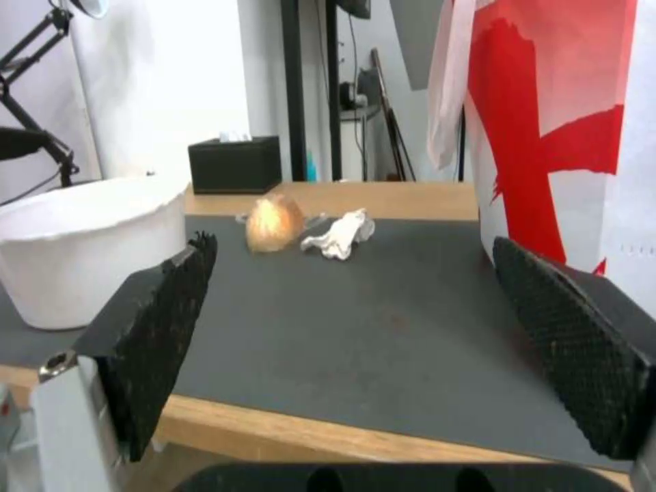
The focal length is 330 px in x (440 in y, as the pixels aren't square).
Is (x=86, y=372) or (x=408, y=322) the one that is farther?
(x=408, y=322)

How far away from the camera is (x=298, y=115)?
1044mm

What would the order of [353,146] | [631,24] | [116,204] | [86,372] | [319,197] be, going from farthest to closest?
[353,146] > [319,197] > [116,204] > [631,24] > [86,372]

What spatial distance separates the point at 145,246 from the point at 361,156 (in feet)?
6.131

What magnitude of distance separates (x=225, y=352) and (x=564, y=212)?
0.305 meters

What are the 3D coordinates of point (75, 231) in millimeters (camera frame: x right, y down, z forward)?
(-255, -11, 329)

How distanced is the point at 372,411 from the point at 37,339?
0.363 meters

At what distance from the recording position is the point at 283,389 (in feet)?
0.970

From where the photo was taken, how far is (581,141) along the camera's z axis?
216mm

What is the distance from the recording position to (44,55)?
91.9cm

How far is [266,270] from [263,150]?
422 millimetres

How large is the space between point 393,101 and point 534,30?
2834 millimetres

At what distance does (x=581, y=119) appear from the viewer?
0.213 m

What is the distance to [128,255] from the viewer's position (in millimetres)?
375

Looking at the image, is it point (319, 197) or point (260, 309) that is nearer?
point (260, 309)

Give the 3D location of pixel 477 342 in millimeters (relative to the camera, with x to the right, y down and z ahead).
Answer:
(149, 73, 333)

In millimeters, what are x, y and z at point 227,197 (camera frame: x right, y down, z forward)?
(-252, -90, 822)

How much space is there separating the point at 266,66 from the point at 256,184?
33.3cm

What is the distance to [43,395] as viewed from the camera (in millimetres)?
66

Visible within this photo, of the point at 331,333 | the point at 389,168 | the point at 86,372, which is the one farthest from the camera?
the point at 389,168

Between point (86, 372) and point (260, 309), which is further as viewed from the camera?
point (260, 309)

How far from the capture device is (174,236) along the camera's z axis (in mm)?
430

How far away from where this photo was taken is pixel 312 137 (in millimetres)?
1371
